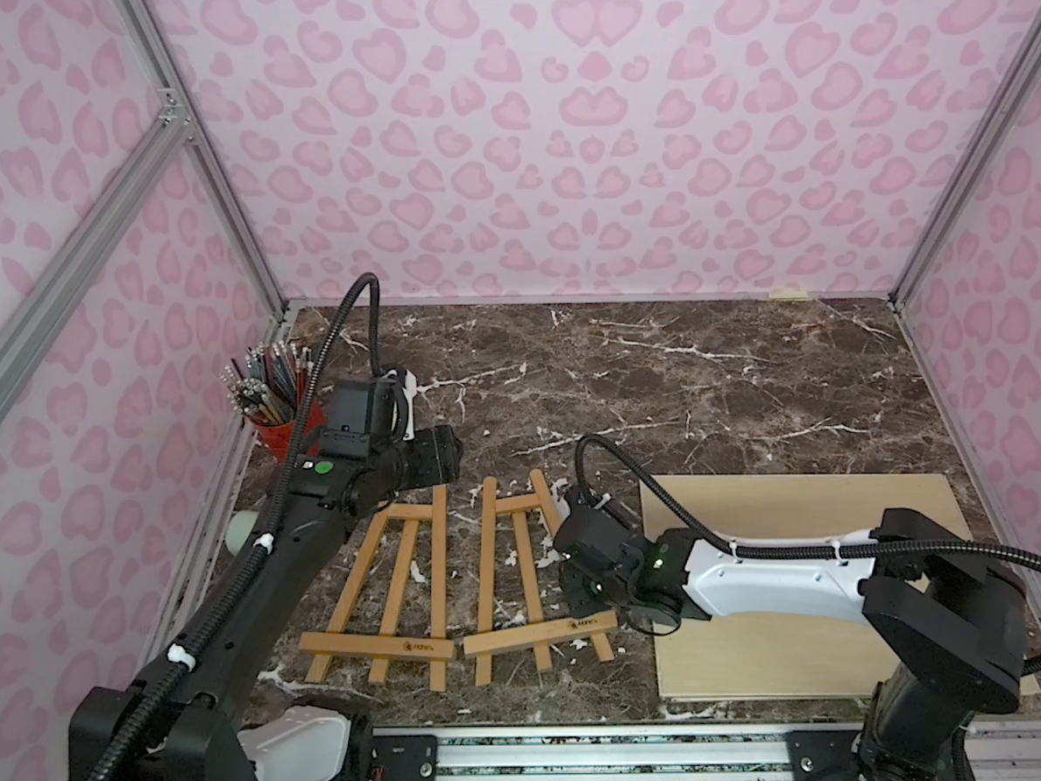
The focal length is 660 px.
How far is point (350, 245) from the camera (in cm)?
118.0
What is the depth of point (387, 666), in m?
0.82
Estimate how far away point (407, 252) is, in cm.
119.7
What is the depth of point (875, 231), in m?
1.17
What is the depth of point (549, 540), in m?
0.92
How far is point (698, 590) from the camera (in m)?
0.59
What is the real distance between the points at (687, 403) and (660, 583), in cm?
50.1
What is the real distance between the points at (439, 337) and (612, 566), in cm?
63.4
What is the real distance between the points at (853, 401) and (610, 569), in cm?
61.4
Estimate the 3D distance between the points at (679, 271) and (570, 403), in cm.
34.9
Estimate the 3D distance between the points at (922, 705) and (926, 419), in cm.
61.8
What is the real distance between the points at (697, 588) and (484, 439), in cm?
51.8
